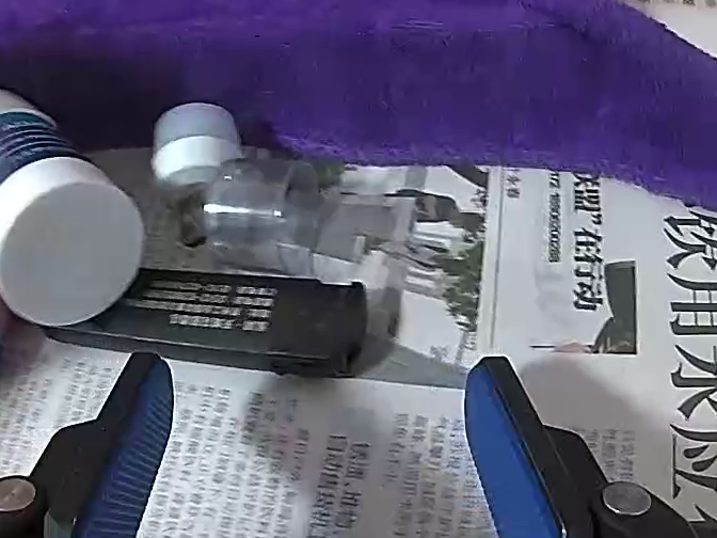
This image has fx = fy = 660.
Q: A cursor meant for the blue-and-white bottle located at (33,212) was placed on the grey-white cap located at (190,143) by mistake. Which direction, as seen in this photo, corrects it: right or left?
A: left
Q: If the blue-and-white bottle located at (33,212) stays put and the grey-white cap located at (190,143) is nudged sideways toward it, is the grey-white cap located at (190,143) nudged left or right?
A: left
